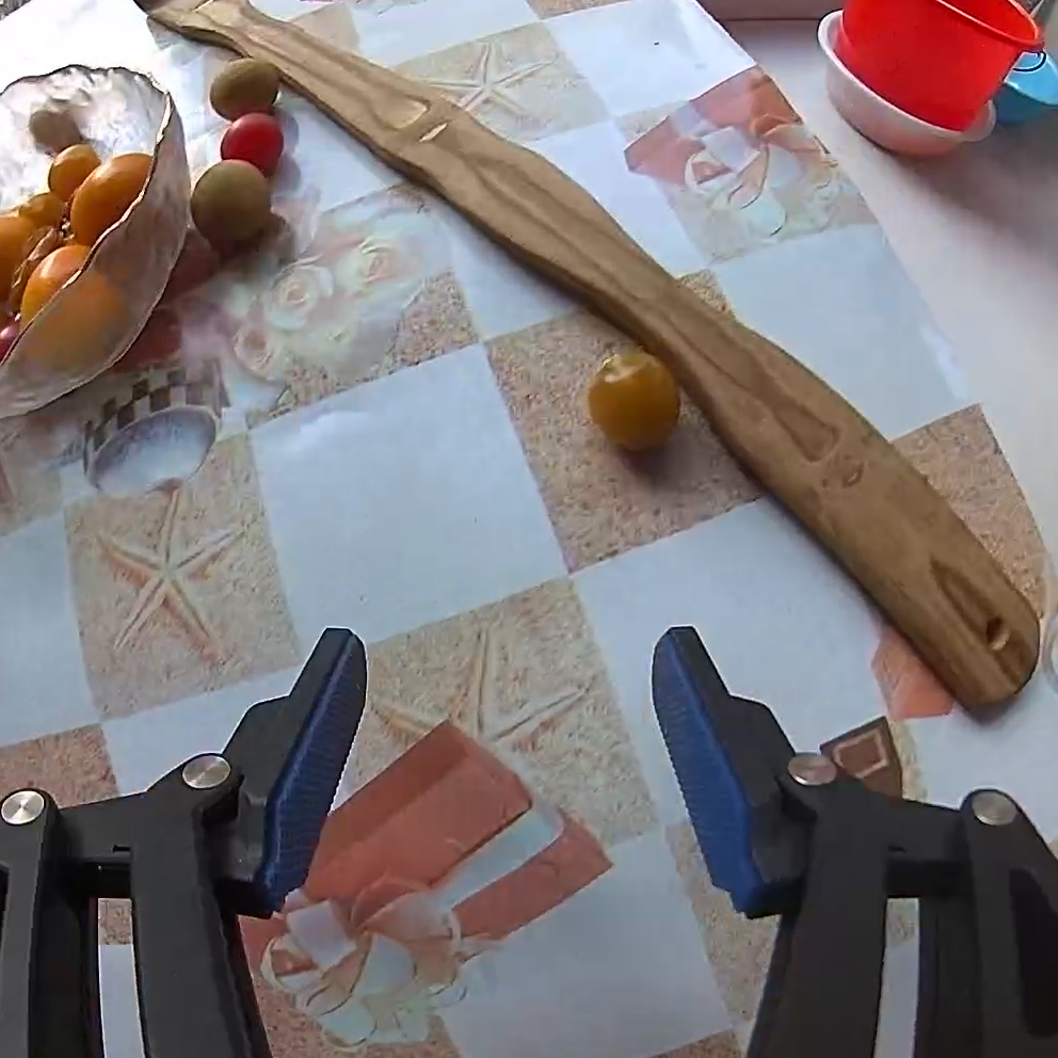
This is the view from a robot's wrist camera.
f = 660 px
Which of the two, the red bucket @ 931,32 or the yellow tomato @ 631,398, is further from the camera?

The red bucket

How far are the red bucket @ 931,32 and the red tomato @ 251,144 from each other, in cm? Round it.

96 cm

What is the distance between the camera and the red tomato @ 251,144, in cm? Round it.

18 cm

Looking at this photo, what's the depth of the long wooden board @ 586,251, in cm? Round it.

16 cm

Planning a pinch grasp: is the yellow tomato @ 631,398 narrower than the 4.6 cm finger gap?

Yes

